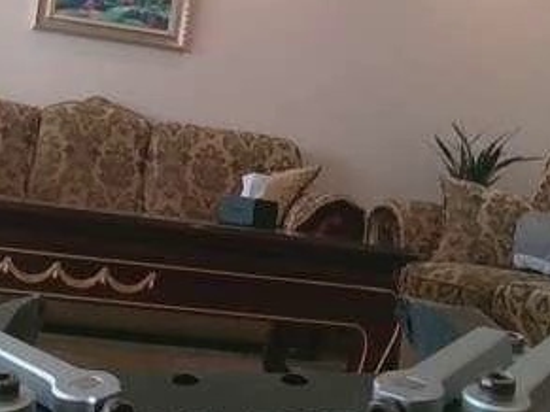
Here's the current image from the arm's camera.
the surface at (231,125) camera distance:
3.84 m.
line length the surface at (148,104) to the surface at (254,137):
0.59 m.
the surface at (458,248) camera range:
2.66 m.
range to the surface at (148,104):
3.73 m.
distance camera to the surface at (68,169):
3.32 m.
